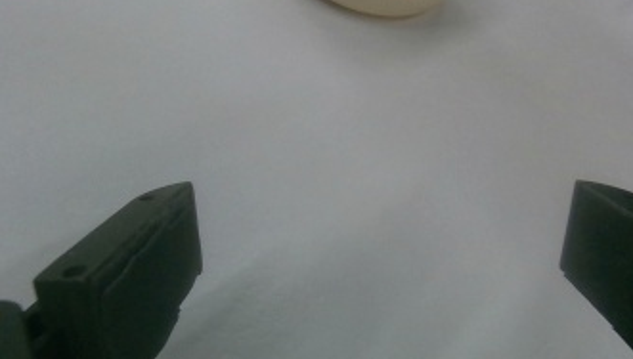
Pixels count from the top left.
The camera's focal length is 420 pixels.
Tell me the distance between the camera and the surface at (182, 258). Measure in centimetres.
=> 8.2 centimetres
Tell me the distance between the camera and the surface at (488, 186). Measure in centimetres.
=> 16.6 centimetres
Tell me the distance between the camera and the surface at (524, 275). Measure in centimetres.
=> 14.4 centimetres
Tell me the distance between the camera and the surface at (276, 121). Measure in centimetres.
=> 16.7 centimetres
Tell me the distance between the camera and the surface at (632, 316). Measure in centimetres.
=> 7.1 centimetres
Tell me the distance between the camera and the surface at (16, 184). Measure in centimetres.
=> 13.2 centimetres
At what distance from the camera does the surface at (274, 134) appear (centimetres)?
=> 16.3 centimetres
